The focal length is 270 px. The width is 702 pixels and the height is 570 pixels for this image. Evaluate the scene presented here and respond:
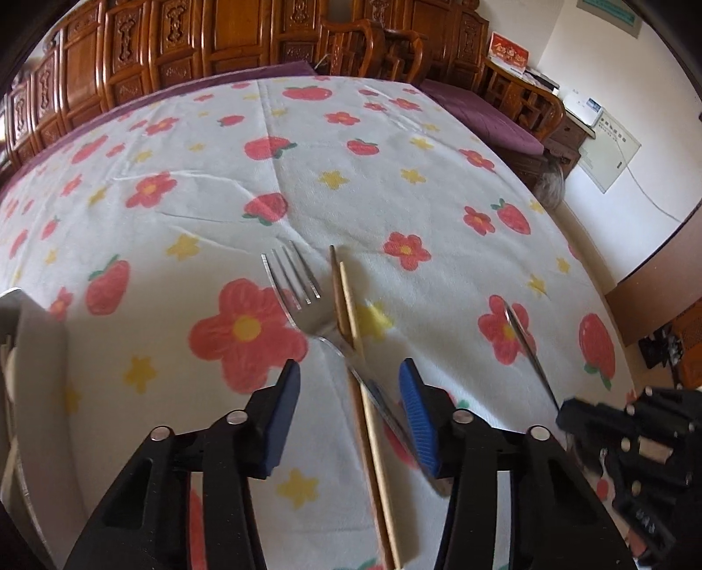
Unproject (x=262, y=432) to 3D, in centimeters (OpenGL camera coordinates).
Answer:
(-2.7, -4.2, -7.4)

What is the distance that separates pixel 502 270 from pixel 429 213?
0.081 metres

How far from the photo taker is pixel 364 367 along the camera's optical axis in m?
0.146

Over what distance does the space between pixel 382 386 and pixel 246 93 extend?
45.2 cm

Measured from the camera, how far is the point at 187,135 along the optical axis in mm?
239

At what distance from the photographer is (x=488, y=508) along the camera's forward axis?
0.040 metres

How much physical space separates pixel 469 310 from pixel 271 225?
0.155m

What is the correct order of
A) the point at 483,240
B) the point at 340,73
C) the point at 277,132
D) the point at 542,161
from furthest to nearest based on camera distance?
the point at 542,161 → the point at 340,73 → the point at 277,132 → the point at 483,240

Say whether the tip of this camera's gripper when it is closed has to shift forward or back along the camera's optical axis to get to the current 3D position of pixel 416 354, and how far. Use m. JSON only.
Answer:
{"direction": "forward", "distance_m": 0.026}

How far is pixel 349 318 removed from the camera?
0.158m

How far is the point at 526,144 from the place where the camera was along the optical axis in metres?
0.681

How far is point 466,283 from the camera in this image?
0.621ft

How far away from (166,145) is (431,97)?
740mm

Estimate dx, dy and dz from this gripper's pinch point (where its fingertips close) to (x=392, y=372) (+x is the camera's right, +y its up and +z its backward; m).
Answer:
(0.024, -0.008, -0.018)

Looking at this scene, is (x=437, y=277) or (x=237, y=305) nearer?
(x=237, y=305)

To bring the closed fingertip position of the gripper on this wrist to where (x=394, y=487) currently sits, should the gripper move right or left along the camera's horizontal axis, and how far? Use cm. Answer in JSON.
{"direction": "right", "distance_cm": 2.4}

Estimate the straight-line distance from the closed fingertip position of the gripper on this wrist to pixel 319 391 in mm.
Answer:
23

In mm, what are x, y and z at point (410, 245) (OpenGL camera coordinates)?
(45, 40, -197)

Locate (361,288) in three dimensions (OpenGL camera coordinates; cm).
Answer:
(0.7, 0.6, -17.2)

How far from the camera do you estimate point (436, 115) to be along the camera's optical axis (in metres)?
0.358

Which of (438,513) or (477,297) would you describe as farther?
(477,297)

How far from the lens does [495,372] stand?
0.158m

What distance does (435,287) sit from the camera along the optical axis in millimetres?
183

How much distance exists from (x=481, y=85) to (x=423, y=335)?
1452 millimetres

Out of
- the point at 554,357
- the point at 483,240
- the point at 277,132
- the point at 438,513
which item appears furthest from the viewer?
the point at 277,132

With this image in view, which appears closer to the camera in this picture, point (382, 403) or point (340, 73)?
point (382, 403)

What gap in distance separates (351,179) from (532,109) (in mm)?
1148
